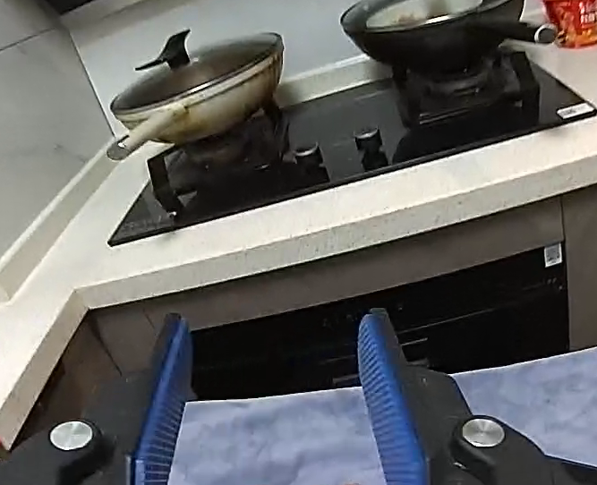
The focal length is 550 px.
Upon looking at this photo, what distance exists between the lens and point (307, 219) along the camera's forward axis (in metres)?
0.715

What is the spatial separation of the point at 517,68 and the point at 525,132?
15.8cm

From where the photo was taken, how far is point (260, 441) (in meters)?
0.484

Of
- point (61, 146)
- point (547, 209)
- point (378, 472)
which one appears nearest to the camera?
point (378, 472)

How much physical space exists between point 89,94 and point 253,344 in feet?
2.463

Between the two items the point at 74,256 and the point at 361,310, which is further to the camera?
the point at 74,256

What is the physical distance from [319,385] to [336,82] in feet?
2.103

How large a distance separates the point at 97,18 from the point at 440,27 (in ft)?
2.446

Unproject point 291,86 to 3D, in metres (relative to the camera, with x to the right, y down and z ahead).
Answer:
(-0.014, -0.335, 1.160)

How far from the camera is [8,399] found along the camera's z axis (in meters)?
0.566

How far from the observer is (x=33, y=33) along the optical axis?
3.266 ft

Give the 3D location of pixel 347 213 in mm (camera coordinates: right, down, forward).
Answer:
(62, -36, 691)

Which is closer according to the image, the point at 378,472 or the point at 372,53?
the point at 378,472

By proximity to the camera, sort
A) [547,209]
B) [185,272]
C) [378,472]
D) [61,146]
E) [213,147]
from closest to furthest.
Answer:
[378,472], [547,209], [185,272], [213,147], [61,146]

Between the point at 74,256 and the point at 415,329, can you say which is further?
the point at 74,256

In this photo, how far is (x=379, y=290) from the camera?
73.5 centimetres

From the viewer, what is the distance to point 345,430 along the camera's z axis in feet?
1.526

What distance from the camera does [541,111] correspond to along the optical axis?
73.4 cm

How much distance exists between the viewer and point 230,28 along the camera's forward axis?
3.688 ft

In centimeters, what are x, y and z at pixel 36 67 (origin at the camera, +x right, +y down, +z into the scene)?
(-52.7, -34.5, 98.5)

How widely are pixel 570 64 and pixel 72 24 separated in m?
1.024

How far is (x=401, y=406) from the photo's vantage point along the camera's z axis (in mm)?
88

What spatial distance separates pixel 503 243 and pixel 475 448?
2.176 feet
